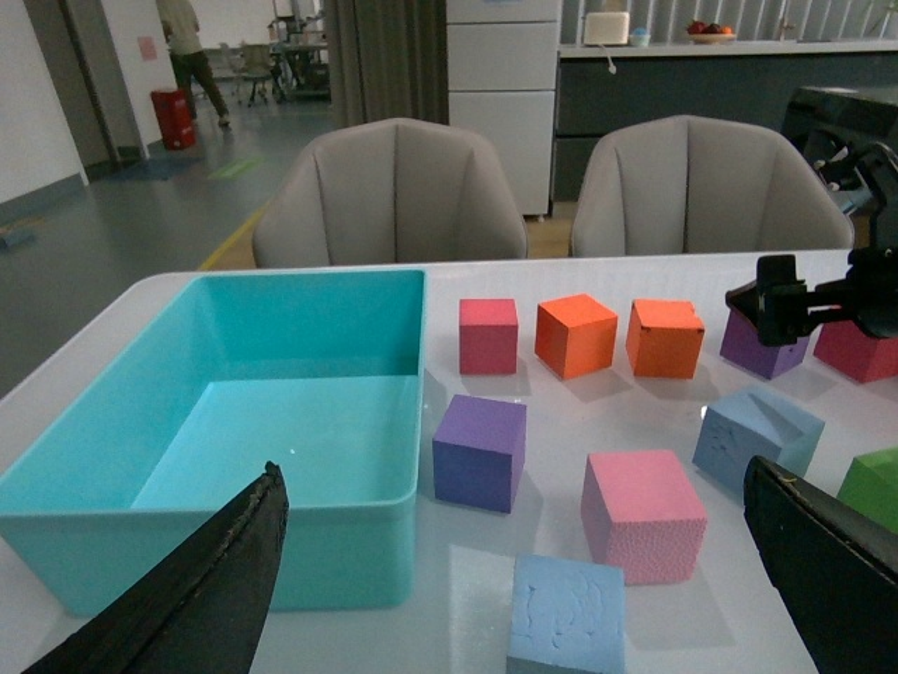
What offset, measured in the gripper's frame, separates the fingertips from the block located at (643, 516)? [centimeters] Roughly is fine. Answer: Head 11 centimeters right, 19 centimeters down and 16 centimeters forward.
